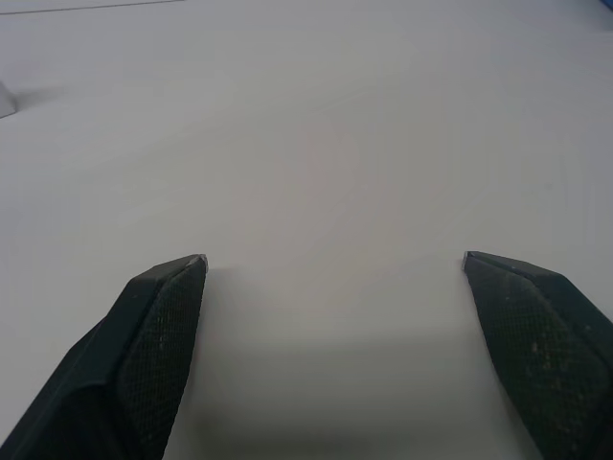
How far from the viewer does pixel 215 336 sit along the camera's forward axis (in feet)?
0.308

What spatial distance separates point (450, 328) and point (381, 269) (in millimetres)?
23

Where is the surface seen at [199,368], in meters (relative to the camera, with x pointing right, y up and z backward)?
(-0.025, -0.033, -0.090)

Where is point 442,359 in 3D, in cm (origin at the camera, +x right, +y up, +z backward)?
(3.2, -3.0, -8.9)

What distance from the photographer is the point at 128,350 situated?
0.197 ft

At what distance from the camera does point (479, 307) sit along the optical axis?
9.4 cm

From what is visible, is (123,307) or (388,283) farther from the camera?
(388,283)

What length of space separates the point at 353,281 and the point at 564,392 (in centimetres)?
5.2

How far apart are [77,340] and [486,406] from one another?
0.099 metres

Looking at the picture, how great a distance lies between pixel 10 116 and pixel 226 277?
5.08 inches

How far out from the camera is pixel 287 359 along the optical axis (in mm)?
90

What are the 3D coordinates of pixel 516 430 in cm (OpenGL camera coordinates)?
(4.5, -4.3, -8.0)

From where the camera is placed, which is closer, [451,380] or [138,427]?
[138,427]

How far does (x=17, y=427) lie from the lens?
0.173 feet

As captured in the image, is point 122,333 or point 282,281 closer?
point 122,333

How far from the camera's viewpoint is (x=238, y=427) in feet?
0.267

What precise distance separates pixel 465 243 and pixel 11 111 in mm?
178

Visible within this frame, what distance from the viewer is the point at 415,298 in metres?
0.098

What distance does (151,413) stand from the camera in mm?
65

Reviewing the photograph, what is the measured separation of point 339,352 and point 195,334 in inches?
1.34

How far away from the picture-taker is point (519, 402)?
2.84 inches
